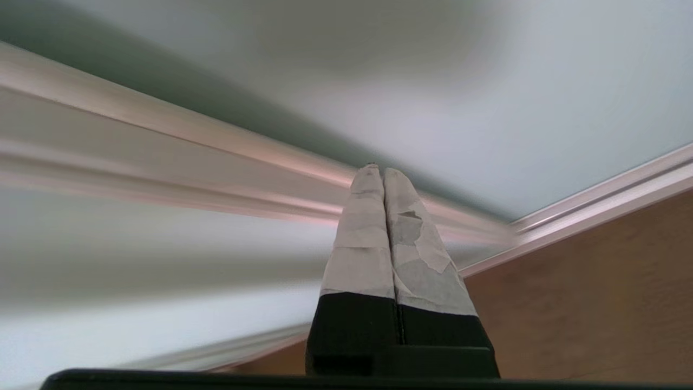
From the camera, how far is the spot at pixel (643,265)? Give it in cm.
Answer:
58.6
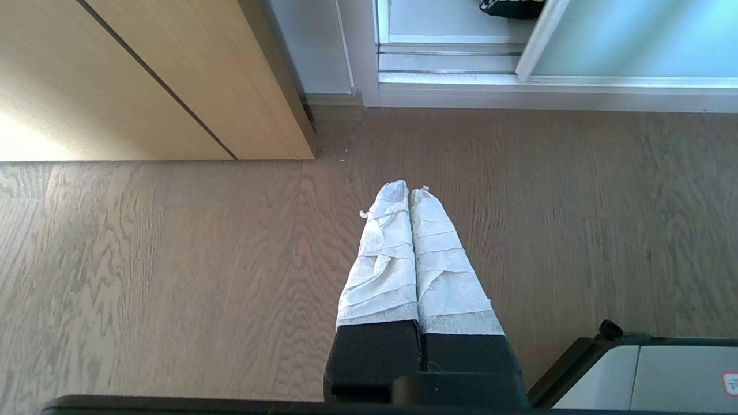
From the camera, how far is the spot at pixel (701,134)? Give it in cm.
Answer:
71.6
